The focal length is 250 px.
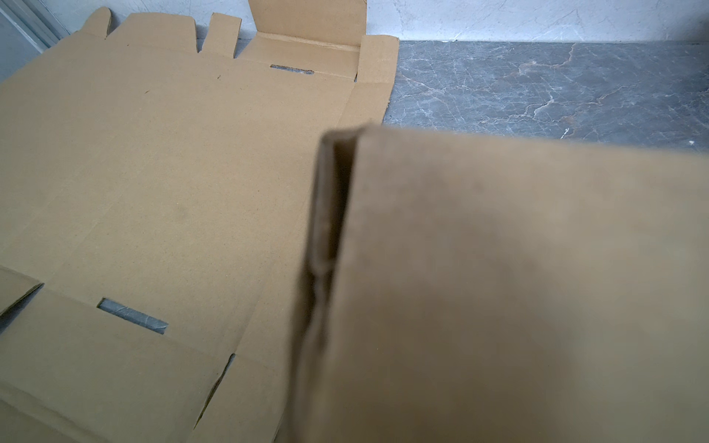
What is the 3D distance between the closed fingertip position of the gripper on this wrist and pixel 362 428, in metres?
0.03

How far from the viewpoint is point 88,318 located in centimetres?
17.2

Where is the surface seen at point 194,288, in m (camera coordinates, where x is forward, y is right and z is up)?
(0.180, -0.116, -0.053)

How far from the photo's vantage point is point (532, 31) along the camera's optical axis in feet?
1.12

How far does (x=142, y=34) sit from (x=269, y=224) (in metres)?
0.35

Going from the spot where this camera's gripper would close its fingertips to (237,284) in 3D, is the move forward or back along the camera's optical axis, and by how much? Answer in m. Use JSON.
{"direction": "forward", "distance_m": 0.086}

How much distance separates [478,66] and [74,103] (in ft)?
1.55

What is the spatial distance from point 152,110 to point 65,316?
0.20m

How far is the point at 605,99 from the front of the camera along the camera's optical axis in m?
0.27

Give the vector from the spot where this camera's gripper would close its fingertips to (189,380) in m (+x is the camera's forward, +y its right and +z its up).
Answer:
(0.058, -0.100, -0.047)

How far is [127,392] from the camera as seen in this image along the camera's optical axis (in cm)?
15.0

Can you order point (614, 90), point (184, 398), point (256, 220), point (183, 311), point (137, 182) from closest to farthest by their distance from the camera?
point (184, 398)
point (183, 311)
point (256, 220)
point (137, 182)
point (614, 90)

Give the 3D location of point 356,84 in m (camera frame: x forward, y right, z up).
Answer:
(0.282, 0.003, 0.134)

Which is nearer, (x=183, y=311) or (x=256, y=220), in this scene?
(x=183, y=311)

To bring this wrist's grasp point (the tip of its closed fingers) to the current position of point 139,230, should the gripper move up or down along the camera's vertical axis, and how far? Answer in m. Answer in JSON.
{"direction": "up", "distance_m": 0.035}

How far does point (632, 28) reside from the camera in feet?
1.09

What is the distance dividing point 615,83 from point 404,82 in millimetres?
234

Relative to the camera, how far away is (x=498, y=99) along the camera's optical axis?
0.880ft

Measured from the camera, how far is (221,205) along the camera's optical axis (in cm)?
21.3

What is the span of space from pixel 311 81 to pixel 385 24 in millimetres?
150

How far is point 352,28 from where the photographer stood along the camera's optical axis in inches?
11.65

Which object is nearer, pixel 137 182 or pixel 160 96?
pixel 137 182

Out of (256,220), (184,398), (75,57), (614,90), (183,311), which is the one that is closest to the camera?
(184,398)

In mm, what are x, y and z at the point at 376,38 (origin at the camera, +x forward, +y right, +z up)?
(277, 25, 179)

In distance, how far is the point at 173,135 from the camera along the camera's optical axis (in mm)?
255

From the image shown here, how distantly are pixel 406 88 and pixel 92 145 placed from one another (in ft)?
1.09

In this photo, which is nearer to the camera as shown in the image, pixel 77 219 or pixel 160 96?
pixel 77 219
